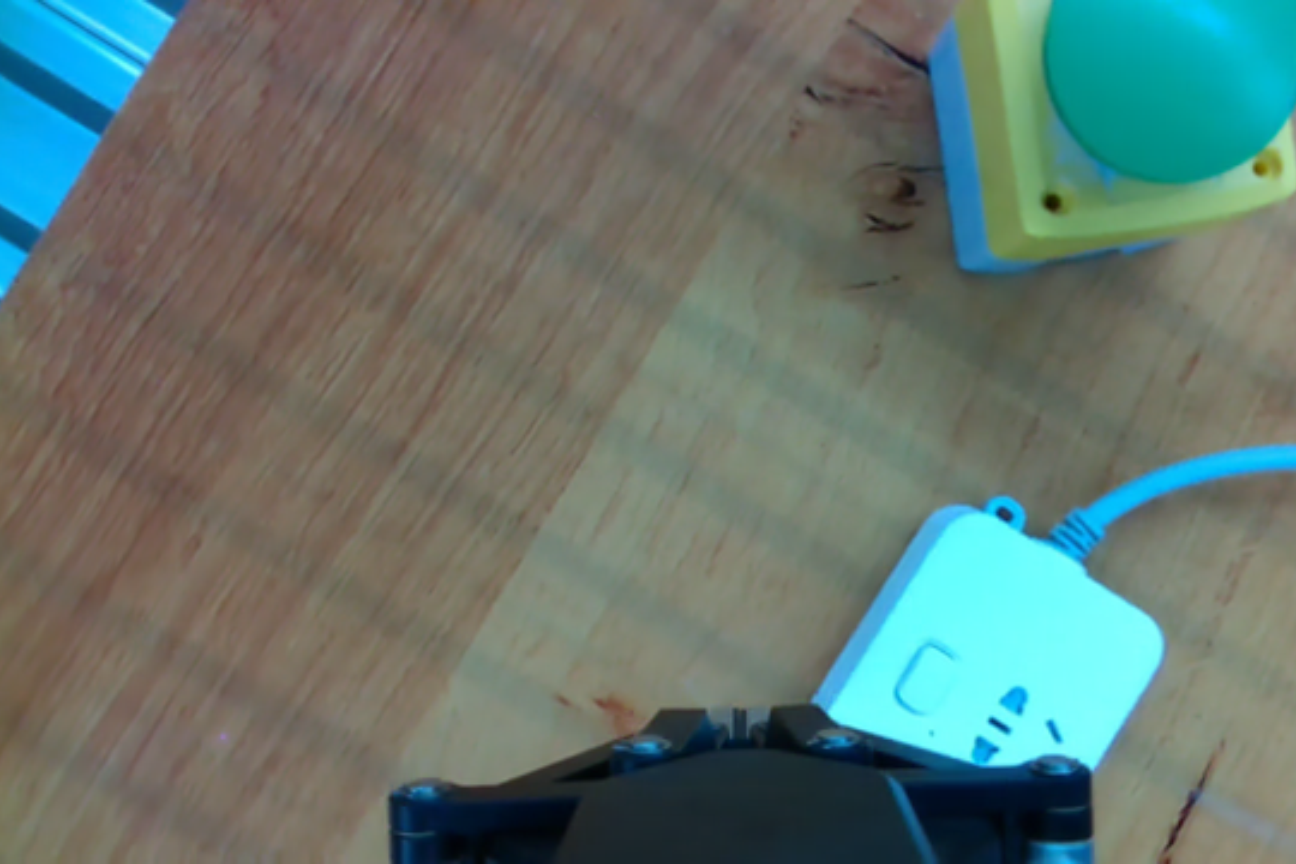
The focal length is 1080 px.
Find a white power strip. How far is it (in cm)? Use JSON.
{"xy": [997, 663], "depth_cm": 30.2}
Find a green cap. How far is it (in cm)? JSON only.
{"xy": [1179, 73], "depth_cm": 24.5}
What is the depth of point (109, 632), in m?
0.312
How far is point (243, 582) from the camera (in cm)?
31.5
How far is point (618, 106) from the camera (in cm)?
32.1
